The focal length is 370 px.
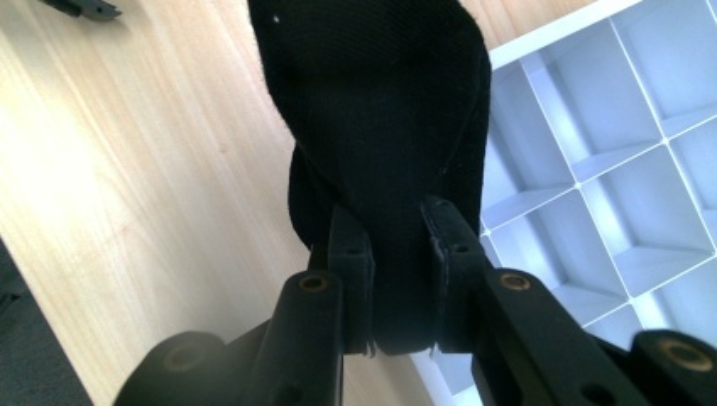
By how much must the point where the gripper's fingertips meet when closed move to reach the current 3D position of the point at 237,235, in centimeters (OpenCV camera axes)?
(-8.9, 1.6, 13.3)

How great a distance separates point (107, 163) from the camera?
9.38 inches

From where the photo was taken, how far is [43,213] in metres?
0.236

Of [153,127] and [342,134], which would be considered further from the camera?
[153,127]

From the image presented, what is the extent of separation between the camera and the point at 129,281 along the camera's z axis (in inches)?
9.45

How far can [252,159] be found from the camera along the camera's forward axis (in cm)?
24.6

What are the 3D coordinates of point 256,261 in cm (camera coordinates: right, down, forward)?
(-6.8, 3.9, 24.6)

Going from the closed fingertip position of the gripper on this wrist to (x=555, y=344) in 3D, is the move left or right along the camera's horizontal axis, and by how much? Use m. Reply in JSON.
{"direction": "right", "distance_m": 0.020}

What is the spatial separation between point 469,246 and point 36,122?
285 millimetres

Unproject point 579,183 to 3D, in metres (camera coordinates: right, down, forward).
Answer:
(0.124, -0.011, 0.205)

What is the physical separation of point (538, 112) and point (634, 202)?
0.115 metres

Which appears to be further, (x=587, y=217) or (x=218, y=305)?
(x=218, y=305)

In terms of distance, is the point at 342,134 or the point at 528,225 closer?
the point at 342,134

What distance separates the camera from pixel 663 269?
0.224 metres

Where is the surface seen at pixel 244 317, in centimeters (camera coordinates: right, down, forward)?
(-7.6, 7.7, 24.6)

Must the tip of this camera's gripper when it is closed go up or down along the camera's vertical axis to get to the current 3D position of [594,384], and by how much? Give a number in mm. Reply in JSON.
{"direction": "down", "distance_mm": 17}

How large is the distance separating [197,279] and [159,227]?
42 mm

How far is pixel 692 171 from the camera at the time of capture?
0.264m

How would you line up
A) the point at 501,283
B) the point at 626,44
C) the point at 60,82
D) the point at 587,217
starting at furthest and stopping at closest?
the point at 626,44
the point at 60,82
the point at 587,217
the point at 501,283

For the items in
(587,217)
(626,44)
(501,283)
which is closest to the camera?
(501,283)

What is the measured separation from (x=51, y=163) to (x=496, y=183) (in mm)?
296

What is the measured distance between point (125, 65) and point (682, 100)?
14.64 inches

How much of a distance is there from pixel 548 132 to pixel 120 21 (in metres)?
0.276

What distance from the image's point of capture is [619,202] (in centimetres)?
26.5

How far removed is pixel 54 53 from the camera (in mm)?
235

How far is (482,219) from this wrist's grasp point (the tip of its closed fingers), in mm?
137

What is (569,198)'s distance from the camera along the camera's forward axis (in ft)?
0.716
